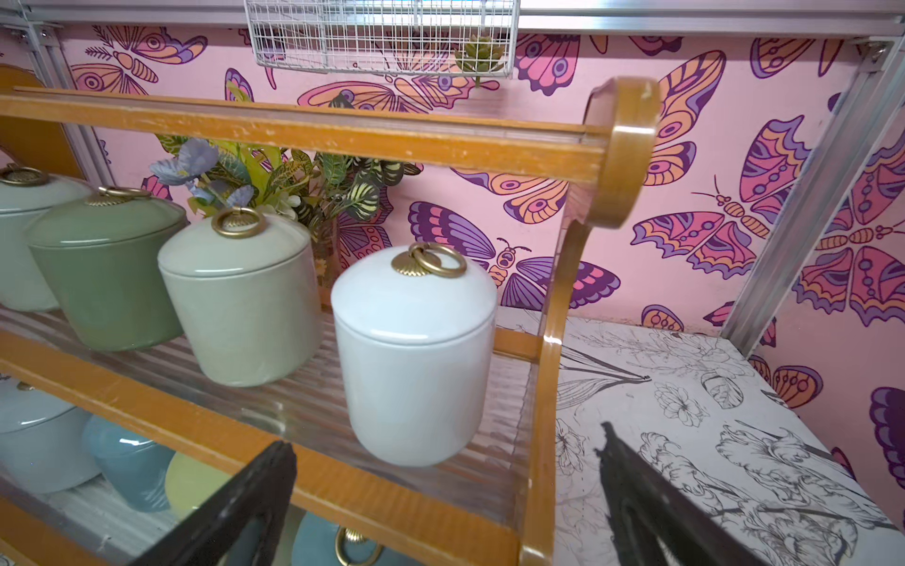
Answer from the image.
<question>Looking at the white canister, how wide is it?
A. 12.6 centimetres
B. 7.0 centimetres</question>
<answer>B</answer>
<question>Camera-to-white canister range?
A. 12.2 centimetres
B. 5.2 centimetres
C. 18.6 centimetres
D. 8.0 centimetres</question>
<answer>A</answer>
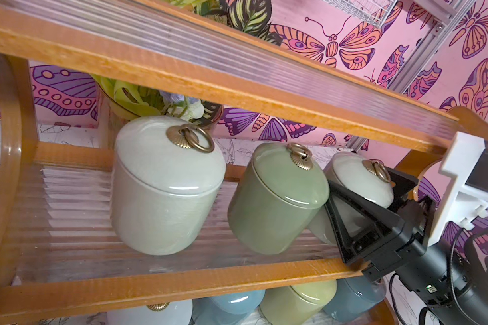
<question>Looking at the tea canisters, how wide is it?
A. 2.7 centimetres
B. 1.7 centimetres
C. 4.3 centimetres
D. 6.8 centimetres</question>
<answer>D</answer>
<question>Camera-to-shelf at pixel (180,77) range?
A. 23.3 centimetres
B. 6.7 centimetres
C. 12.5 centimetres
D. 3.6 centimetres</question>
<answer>C</answer>
